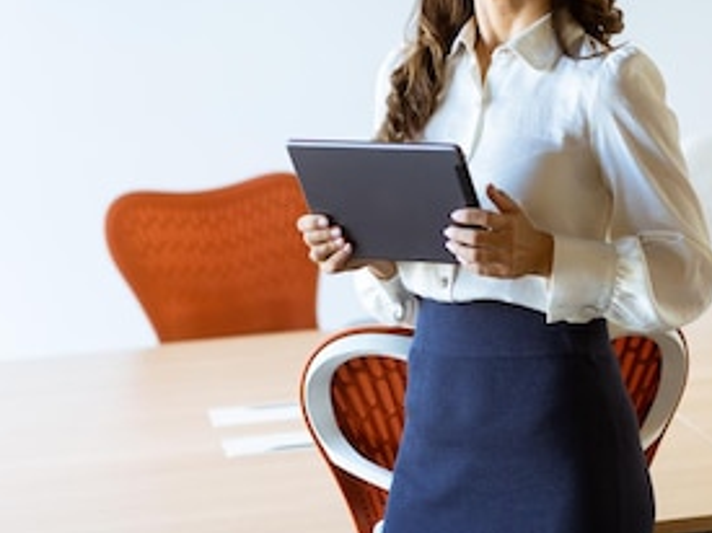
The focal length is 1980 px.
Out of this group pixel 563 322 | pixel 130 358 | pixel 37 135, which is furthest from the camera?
pixel 37 135

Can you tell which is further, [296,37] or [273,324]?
[296,37]

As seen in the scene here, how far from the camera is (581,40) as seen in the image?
2.19m

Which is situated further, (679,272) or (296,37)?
(296,37)

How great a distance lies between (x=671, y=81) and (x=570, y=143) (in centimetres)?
361

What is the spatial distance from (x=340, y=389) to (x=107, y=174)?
123 inches

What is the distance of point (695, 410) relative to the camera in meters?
3.12

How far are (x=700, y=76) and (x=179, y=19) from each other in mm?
1500

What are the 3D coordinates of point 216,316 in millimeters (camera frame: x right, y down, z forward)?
(-287, 103, 4125)

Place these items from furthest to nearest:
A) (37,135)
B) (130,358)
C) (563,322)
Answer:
(37,135) > (130,358) > (563,322)

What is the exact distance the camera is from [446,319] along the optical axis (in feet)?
7.08

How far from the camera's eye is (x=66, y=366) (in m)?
3.78

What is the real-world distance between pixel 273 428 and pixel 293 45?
2.50 meters

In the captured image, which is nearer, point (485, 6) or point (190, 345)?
point (485, 6)

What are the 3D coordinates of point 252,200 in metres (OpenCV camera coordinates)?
(-0.21, -0.14, 4.12)

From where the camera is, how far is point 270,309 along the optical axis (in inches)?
164

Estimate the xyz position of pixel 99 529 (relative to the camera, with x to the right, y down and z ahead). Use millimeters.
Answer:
(-336, 345, 2655)

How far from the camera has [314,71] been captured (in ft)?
18.1

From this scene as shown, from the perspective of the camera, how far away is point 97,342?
18.2 ft

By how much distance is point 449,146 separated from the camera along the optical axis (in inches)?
79.3

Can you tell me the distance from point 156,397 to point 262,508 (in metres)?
0.79

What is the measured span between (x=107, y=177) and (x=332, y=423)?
312 centimetres

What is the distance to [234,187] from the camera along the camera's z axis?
4130 millimetres
